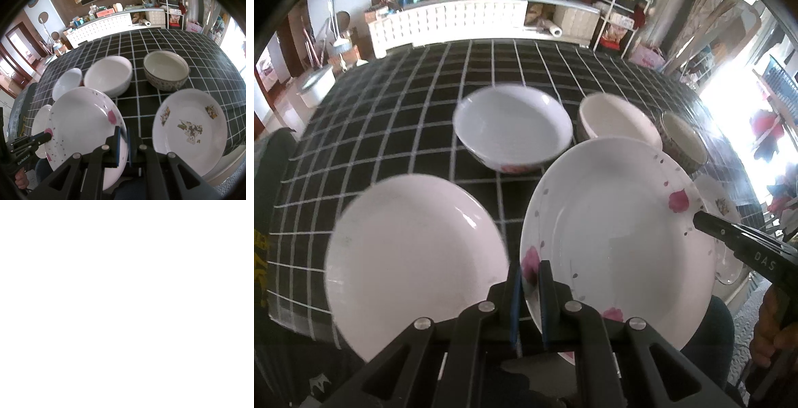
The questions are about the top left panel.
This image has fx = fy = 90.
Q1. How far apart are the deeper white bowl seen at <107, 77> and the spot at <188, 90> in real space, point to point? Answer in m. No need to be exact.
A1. approximately 0.20 m

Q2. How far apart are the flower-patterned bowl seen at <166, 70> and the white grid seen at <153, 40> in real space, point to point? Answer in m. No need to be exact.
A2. approximately 0.22 m

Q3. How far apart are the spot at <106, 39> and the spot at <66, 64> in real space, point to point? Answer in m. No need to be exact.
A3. approximately 0.25 m

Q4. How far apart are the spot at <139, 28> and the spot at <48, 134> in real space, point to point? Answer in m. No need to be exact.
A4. approximately 1.79 m

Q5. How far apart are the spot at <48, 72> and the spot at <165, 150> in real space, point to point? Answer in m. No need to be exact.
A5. approximately 0.68 m

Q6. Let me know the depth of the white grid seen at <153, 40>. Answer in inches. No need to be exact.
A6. approximately 12 in

